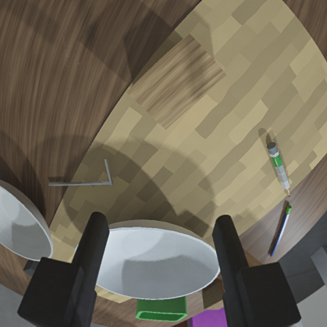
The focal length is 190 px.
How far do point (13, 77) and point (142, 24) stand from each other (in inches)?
5.54

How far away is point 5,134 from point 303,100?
0.334 meters

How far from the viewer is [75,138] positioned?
17.0 cm

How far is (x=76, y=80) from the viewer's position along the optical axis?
144 mm

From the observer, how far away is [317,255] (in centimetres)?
144.5

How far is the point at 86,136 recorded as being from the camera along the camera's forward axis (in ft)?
0.555

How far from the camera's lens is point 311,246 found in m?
1.418

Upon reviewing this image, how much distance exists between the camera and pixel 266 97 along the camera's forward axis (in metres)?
0.148

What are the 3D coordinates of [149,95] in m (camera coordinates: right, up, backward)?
(-0.010, 0.046, -0.122)

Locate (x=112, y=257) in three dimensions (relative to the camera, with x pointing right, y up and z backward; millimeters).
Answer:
(-74, -136, -242)

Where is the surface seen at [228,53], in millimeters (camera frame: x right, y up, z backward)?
(54, 92, -132)

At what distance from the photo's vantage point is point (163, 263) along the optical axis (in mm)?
256

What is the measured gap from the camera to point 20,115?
15.5 centimetres

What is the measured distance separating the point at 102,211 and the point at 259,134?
19.4 cm

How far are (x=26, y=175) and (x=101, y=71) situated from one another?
0.160 meters

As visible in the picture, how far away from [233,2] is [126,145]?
0.164 meters

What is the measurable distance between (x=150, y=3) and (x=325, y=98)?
0.662ft

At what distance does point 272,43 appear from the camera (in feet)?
0.405
